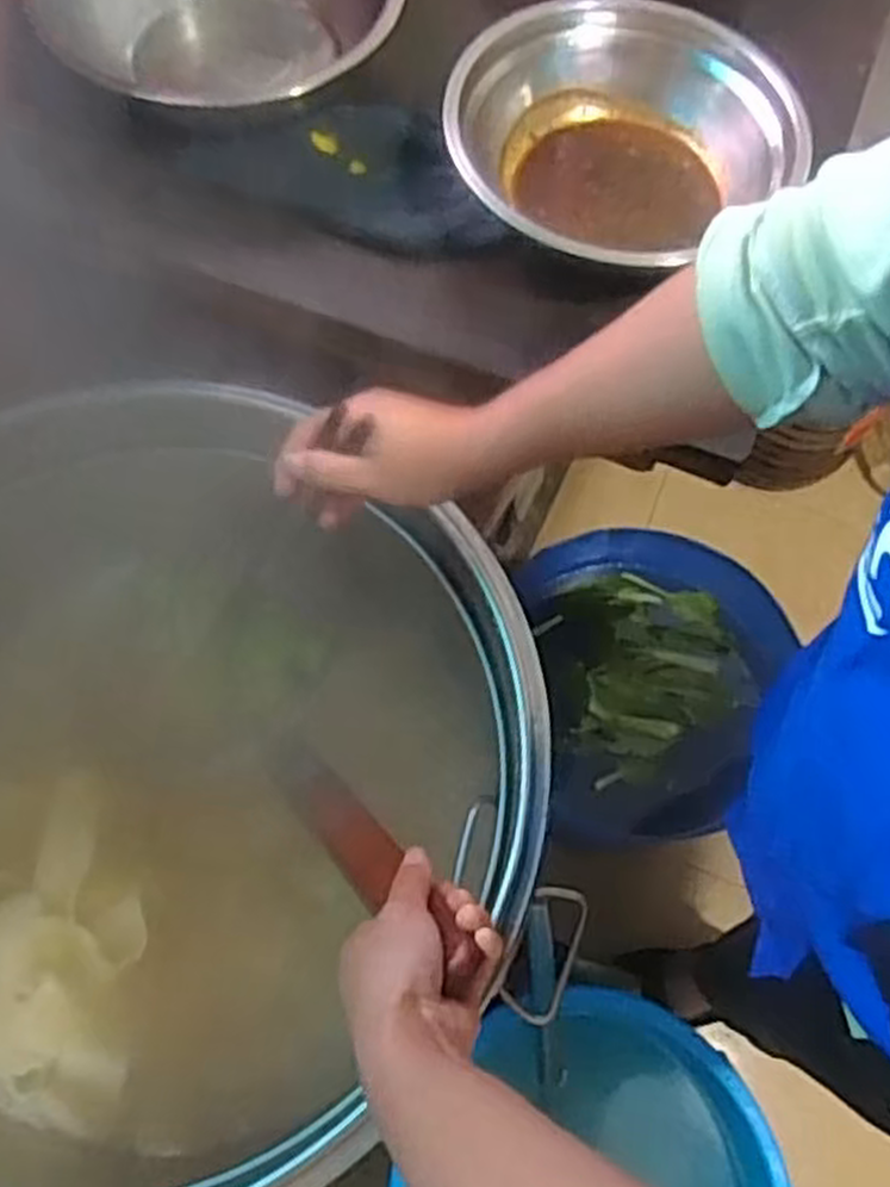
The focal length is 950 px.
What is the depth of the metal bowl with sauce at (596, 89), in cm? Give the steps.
Opposite edges: (441, 128), (812, 131)
True span ≈ 26.5 cm
Span in the image = √((812 - 441)² + (131 - 128)²) = 371 px
Distance from the camera = focal length · true span / span in the image = 950 · 26.5 / 371 = 67.9 cm
